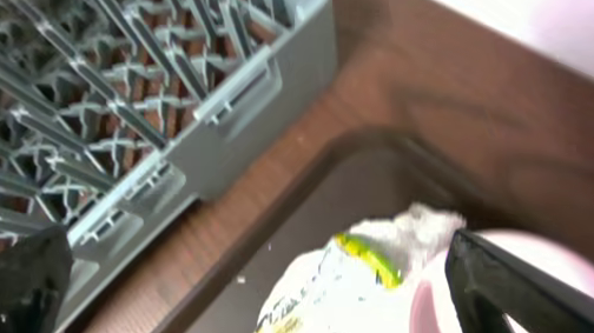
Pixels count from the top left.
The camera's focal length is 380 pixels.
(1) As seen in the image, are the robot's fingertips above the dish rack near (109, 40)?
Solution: no
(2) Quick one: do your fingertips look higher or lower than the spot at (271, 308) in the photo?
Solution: higher
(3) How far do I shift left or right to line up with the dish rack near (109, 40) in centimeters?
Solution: left by 14.8
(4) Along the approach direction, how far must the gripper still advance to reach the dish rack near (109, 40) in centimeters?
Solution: 31.2
